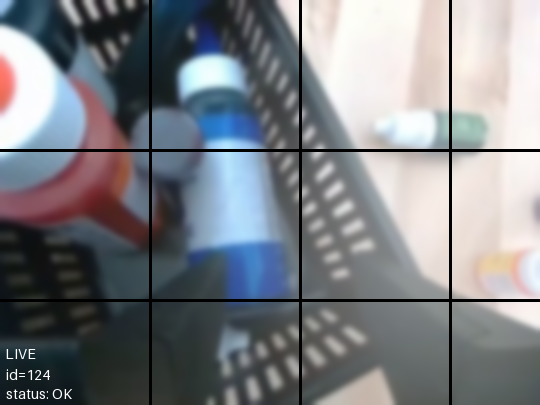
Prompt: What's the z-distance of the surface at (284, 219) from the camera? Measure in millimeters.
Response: 156 mm

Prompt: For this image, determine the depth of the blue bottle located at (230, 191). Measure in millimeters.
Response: 120 mm

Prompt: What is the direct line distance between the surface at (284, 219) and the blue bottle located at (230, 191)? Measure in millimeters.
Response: 42 mm

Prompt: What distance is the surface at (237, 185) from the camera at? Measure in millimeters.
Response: 121 mm

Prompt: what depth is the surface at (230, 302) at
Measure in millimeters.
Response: 114 mm

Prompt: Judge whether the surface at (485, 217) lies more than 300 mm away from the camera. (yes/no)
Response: no

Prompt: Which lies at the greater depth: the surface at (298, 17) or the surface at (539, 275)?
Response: the surface at (298, 17)

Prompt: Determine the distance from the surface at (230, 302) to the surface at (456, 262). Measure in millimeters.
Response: 108 mm

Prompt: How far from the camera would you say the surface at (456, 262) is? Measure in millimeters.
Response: 163 mm

